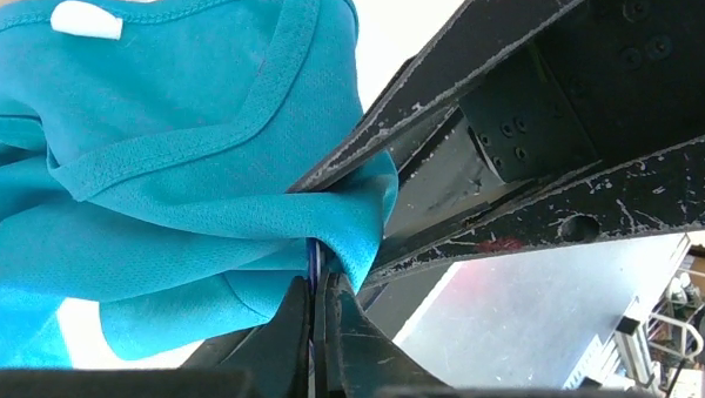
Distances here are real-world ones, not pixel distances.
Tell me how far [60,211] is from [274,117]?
10.1cm

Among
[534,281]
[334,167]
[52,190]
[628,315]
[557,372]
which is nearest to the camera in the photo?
[334,167]

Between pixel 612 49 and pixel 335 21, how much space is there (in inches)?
3.72

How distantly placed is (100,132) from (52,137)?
0.82 inches

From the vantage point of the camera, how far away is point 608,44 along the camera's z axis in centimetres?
12.8

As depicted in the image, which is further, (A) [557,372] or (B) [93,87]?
(A) [557,372]

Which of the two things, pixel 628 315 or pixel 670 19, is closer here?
pixel 670 19

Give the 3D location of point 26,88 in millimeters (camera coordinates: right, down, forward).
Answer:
(-125, -42, 188)

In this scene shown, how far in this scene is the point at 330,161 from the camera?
0.15 m

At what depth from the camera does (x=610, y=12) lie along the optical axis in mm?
124

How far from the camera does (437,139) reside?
0.50 meters

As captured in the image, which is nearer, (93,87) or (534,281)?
(93,87)

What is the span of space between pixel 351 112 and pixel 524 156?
0.195 feet

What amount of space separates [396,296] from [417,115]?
367 mm

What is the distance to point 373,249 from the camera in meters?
0.15

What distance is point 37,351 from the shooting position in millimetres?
289

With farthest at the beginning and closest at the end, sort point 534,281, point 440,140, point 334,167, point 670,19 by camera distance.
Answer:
point 534,281
point 440,140
point 334,167
point 670,19

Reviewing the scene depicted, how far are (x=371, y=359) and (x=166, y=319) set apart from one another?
0.431 feet

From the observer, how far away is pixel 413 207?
484 millimetres

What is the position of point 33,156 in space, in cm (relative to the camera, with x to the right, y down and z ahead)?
(-15.6, -2.1, 23.8)

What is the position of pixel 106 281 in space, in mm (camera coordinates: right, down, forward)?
(-85, 28, 169)

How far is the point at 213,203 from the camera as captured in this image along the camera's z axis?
0.15m

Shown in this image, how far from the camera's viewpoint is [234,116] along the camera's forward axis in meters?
0.18
